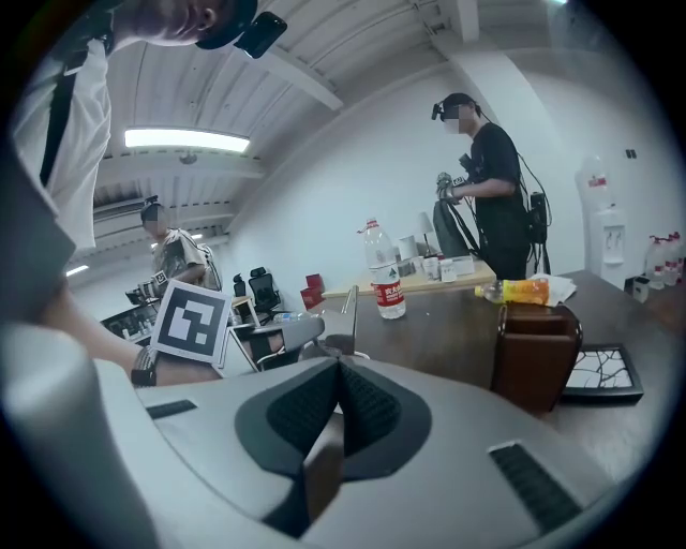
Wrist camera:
**Question:** Which of the spot at pixel 256,320 and the spot at pixel 431,273 is the camera farther from?
**Answer:** the spot at pixel 256,320

**Question:** Compute the norm of the vector from the spot at pixel 284,310 to the spot at pixel 243,230.
**Answer:** 1.91 metres

**Question:** Checking: how far is the spot at pixel 204,188 from the spot at pixel 468,146?
**Answer:** 3.66 metres

**Question:** In terms of depth, which comes first from the camera: the spot at pixel 284,310 or the spot at pixel 468,146?
**Answer:** the spot at pixel 468,146

**Question:** In terms of depth, which comes first from the camera: the spot at pixel 243,230 or the spot at pixel 204,188?
**Answer:** the spot at pixel 204,188

**Question:** Distance, the spot at pixel 431,273 to the spot at pixel 256,320?
**Answer:** 2.48 metres

**Question:** please estimate depth for the spot at pixel 274,280
**Answer:** 2.91 metres

